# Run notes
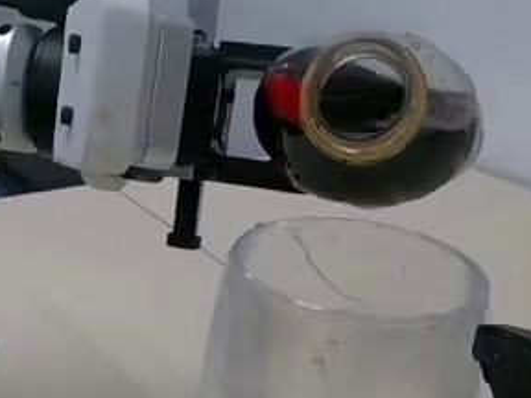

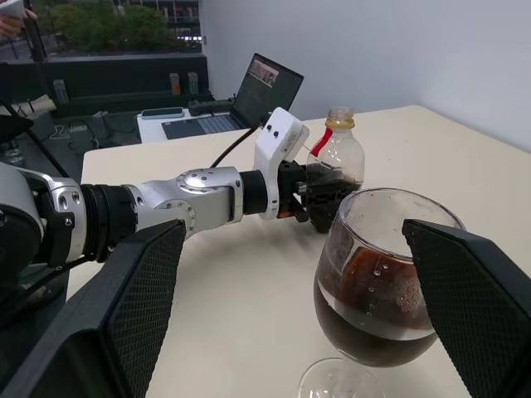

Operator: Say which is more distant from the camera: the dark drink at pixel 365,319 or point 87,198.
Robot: point 87,198
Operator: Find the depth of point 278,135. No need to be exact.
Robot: approximately 0.34 meters
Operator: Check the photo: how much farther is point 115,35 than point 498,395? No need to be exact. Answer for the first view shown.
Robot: approximately 0.11 meters
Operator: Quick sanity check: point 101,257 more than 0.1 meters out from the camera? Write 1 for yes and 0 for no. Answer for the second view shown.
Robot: 1
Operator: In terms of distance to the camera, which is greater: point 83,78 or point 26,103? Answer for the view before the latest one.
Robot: point 26,103
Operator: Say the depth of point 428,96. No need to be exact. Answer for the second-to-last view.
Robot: approximately 0.20 meters
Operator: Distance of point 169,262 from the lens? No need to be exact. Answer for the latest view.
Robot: approximately 0.09 meters
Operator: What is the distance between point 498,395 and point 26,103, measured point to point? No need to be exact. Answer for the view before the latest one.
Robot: approximately 0.20 meters
